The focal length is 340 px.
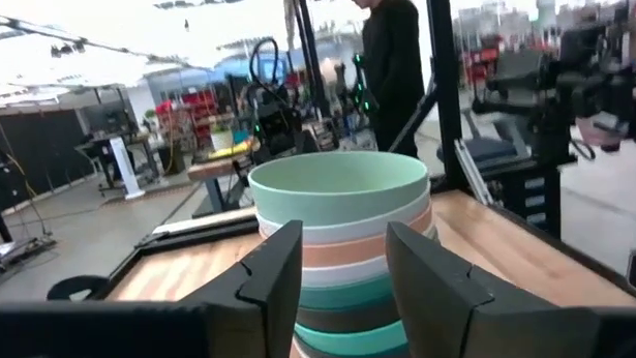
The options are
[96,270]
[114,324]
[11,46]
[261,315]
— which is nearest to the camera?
[114,324]

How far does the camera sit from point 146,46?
492.9 cm

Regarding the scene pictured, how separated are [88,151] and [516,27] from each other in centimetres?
639.2

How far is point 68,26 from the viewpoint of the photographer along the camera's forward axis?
4585mm

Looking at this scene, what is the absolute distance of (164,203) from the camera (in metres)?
4.577

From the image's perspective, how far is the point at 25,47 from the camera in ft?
15.253

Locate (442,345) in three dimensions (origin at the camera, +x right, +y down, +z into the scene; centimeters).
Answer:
(2.5, 3.4, 6.8)

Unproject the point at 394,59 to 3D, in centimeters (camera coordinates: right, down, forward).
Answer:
(37.7, -58.8, 164.4)

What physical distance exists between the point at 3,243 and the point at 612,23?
5.064 m

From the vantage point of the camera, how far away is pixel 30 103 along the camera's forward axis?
478.5cm

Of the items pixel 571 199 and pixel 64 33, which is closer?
pixel 571 199

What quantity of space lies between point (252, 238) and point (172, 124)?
16.833 feet

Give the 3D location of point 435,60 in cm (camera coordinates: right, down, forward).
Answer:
(24.3, -24.4, 68.5)

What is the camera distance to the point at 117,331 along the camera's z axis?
3.5cm

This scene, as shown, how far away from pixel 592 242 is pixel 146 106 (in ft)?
18.289

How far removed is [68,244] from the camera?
3.689m

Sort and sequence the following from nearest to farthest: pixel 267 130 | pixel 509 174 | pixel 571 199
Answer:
pixel 267 130, pixel 509 174, pixel 571 199

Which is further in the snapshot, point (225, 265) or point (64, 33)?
point (64, 33)

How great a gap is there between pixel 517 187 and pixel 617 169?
292.4 cm

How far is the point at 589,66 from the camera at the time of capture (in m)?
0.672

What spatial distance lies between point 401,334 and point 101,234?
173.73 inches

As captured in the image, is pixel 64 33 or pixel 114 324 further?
pixel 64 33

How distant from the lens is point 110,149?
522.6 cm
